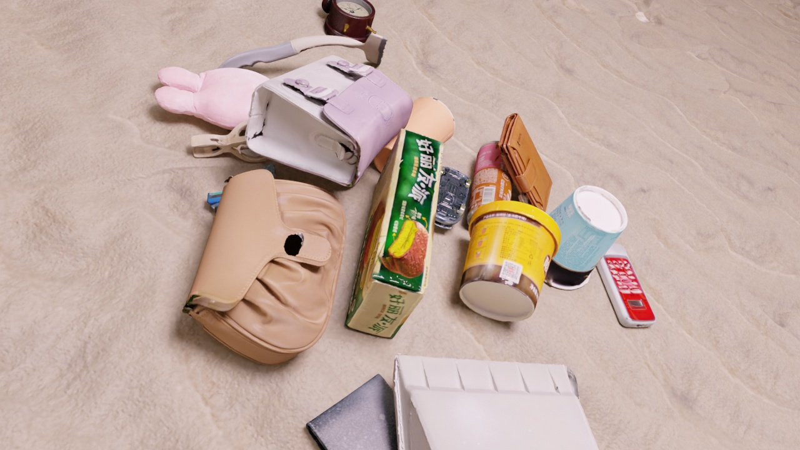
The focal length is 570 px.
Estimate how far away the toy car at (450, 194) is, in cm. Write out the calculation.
Opposite edges: (457, 170), (447, 229)
True span across the line of sight ≈ 8.5 cm
Span in the image = √((457 - 447)² + (229 - 170)²) = 60 px
Distance = focal length × true span / span in the image = 570 × 8.5 / 60 = 80.8 cm
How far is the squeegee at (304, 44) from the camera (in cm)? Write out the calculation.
Opposite edges: (226, 60), (382, 57)
True span across the line of sight ≈ 22.8 cm
Span in the image = √((382 - 226)² + (60 - 57)²) = 156 px
Distance = focal length × true span / span in the image = 570 × 22.8 / 156 = 83.3 cm
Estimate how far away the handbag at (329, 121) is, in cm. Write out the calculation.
Opposite edges: (255, 88), (392, 137)
True span across the line of sight ≈ 18.0 cm
Span in the image = √((392 - 255)² + (137 - 88)²) = 145 px
Distance = focal length × true span / span in the image = 570 × 18.0 / 145 = 70.8 cm
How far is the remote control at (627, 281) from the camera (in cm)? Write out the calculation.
Opposite edges: (611, 246), (647, 327)
True span across the line of sight ≈ 12.8 cm
Span in the image = √((647 - 611)² + (327 - 246)²) = 89 px
Distance = focal length × true span / span in the image = 570 × 12.8 / 89 = 82.0 cm
